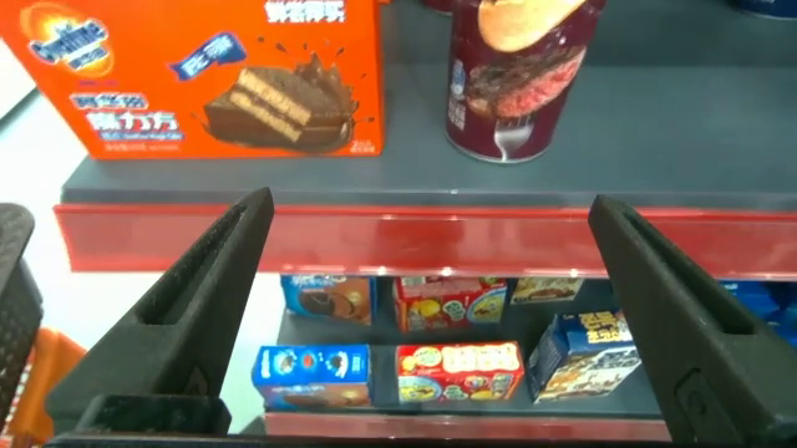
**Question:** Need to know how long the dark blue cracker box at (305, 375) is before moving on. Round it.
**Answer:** 5 in

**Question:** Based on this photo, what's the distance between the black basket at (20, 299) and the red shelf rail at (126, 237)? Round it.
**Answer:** 5 in

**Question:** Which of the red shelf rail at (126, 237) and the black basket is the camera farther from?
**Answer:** the black basket

